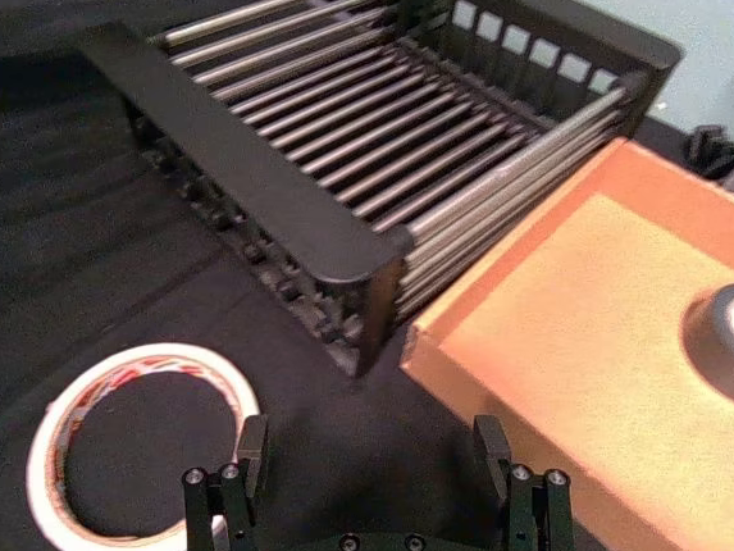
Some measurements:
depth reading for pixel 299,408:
23 cm
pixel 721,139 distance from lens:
34 cm
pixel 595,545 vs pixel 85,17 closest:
pixel 595,545
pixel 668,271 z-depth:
30 cm
